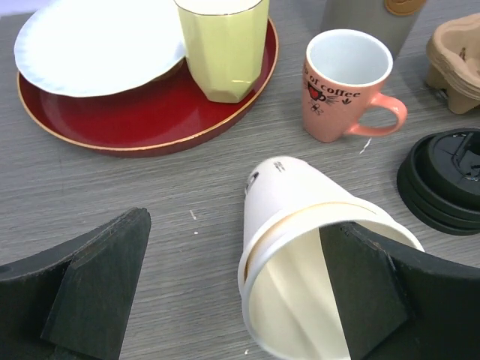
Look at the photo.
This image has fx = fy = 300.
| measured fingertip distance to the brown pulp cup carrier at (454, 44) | 33.0 cm |
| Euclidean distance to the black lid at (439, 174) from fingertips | 18.3 cm |
